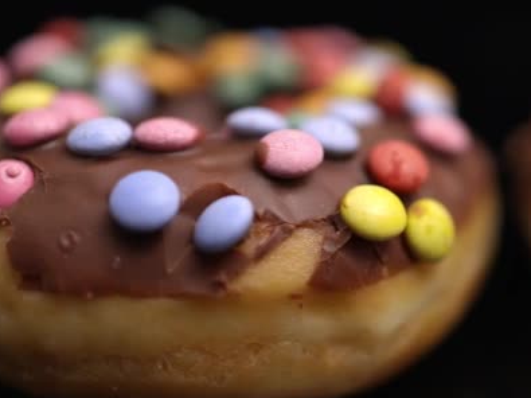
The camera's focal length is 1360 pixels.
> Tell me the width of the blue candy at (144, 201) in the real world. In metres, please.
0.011 metres.
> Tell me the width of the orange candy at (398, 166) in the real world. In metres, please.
0.010 metres.
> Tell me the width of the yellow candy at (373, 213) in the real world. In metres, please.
0.010 metres.
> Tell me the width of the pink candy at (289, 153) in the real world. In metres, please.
0.010 metres.
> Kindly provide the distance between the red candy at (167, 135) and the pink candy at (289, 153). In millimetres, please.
20 millimetres.
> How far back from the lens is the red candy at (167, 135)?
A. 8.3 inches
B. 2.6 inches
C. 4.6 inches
A. 8.3 inches
